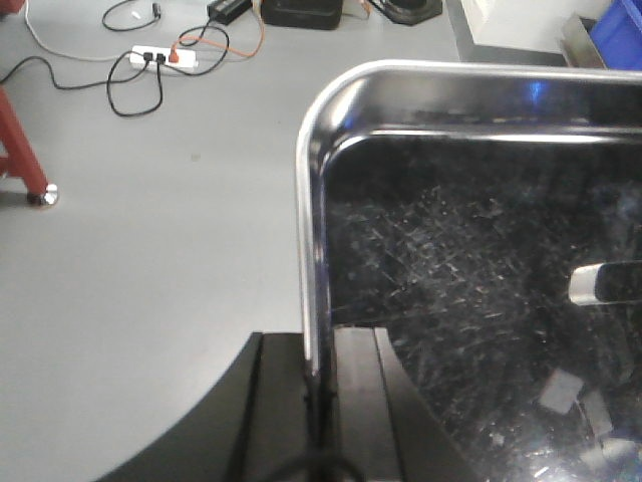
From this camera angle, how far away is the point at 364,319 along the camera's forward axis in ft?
0.649

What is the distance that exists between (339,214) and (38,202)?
4.611 feet

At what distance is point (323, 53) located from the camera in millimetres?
1856

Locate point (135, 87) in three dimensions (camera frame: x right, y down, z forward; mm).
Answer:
(-562, -423, 1606)

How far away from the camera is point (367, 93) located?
0.209 metres

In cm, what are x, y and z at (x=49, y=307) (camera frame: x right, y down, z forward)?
(-64.1, 21.8, 122.8)

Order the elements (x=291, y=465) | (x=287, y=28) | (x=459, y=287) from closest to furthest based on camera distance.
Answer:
(x=291, y=465)
(x=459, y=287)
(x=287, y=28)

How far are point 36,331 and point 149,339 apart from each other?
26.6 centimetres

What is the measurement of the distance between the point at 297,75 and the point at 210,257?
777 millimetres

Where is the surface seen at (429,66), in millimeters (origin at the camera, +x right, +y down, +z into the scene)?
(50, -64, 209)

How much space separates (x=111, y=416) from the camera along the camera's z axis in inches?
43.37

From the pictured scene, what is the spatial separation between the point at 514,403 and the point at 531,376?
14 millimetres

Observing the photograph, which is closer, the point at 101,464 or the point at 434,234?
the point at 434,234

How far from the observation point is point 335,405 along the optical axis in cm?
9.1

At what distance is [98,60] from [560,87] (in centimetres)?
172.9

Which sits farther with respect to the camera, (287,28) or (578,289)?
(287,28)

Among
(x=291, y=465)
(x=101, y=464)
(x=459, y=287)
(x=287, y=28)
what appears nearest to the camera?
(x=291, y=465)

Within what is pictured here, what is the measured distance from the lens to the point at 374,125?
0.733 feet

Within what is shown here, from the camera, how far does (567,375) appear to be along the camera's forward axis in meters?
0.204

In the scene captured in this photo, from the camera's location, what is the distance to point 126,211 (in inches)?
51.76

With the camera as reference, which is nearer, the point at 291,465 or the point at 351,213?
the point at 291,465

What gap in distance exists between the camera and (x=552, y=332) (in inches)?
8.12

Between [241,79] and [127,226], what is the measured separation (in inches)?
25.60
